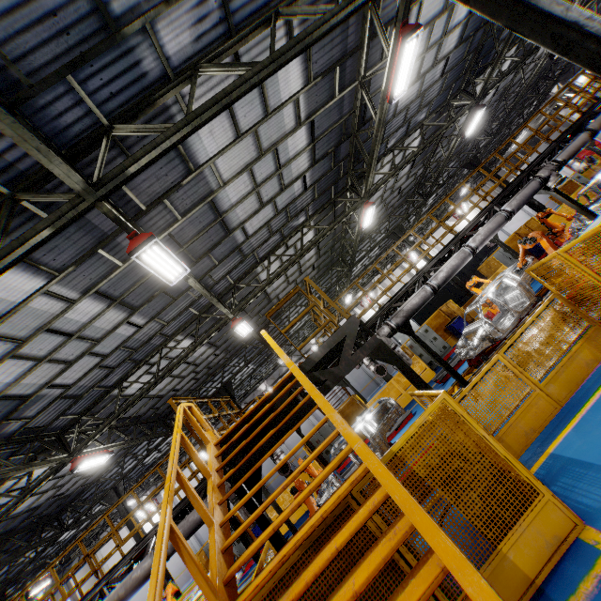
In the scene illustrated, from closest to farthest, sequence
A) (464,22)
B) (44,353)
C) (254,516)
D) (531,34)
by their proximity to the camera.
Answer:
(254,516) → (531,34) → (44,353) → (464,22)

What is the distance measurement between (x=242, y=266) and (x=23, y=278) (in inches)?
271

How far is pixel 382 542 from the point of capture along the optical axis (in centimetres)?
262

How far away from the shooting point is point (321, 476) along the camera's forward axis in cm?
346

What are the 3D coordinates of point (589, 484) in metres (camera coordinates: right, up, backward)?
(4.12, -2.62, -4.29)

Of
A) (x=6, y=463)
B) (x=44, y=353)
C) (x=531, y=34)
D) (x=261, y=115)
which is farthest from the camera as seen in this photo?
(x=6, y=463)

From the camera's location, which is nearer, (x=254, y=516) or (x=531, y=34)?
(x=254, y=516)

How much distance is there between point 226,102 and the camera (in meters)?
5.17

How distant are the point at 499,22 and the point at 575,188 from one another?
20.8m

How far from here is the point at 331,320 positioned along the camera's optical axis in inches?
256

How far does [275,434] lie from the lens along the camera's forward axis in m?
5.86

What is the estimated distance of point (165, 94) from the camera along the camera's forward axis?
536cm

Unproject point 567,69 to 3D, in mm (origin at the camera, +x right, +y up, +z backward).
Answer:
(21365, 18512, -24031)

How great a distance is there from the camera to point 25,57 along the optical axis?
400 cm

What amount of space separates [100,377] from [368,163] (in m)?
12.3

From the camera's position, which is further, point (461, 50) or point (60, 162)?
point (461, 50)

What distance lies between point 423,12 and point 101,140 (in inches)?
388

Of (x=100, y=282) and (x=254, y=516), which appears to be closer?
(x=254, y=516)

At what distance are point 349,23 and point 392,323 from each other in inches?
319

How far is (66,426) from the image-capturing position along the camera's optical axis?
11.2 m

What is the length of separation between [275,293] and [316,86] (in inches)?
412

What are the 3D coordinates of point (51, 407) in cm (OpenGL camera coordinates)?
(-812, -347, -979)

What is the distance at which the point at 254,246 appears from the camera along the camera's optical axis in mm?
11570
